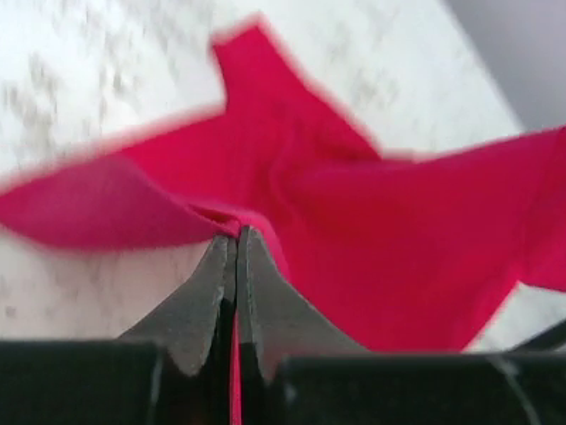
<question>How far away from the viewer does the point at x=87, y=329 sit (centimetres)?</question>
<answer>approx. 49.8 cm</answer>
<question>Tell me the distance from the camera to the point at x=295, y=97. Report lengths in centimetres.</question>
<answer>approx. 68.7 cm</answer>
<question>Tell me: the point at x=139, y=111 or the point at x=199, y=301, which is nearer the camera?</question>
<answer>the point at x=199, y=301</answer>
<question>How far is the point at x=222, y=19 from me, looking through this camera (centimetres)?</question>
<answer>approx. 70.8 cm</answer>
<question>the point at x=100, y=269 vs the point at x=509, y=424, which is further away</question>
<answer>the point at x=100, y=269</answer>
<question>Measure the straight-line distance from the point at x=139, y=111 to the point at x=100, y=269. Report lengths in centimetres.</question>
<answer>approx. 18.7 cm</answer>
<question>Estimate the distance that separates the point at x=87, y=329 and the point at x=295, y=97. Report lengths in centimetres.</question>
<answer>approx. 36.8 cm</answer>
